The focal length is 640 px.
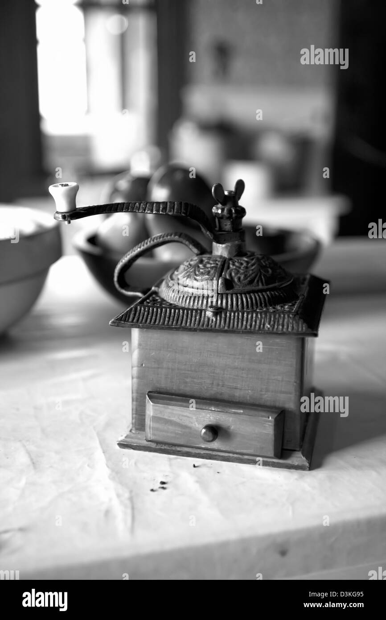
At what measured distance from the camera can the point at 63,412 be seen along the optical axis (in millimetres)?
805

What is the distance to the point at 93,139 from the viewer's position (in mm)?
4117

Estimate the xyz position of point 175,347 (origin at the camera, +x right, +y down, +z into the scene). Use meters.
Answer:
(-0.02, 0.04, 0.68)

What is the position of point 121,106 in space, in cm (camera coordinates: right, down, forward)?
(-47, -132, 413)

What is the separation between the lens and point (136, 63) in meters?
4.11

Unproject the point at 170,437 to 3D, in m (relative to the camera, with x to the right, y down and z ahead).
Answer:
(-0.02, 0.14, 0.70)

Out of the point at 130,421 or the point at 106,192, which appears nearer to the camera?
the point at 130,421

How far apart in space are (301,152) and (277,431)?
385 centimetres

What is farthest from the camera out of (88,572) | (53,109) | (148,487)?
(53,109)

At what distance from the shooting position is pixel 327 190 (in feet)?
13.8

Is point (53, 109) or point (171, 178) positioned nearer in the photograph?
point (171, 178)

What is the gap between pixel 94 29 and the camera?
3.86 metres

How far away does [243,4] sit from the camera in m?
4.05

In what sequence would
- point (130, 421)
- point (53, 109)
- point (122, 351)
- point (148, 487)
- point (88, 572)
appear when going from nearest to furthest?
point (88, 572) < point (148, 487) < point (130, 421) < point (122, 351) < point (53, 109)

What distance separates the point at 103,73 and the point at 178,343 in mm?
3687

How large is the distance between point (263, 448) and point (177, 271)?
21cm

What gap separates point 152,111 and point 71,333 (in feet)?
11.2

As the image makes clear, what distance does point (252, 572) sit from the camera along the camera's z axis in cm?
57

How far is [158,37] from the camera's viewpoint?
13.3 feet

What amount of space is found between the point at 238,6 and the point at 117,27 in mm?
782

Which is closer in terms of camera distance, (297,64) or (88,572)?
(88,572)

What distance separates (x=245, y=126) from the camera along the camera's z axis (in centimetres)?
436
